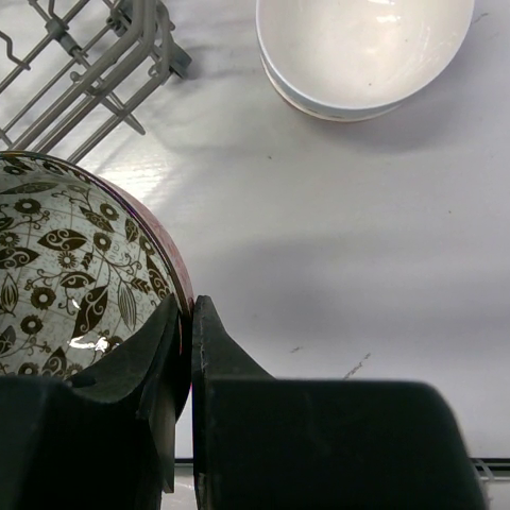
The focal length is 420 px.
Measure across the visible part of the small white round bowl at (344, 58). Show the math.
Actual size ≈ 10.2 cm
Edges: (262, 61), (451, 61)
Size in the image = 451 - 262 = 189 px
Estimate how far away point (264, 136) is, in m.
0.33
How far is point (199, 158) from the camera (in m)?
0.34
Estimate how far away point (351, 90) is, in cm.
29.0
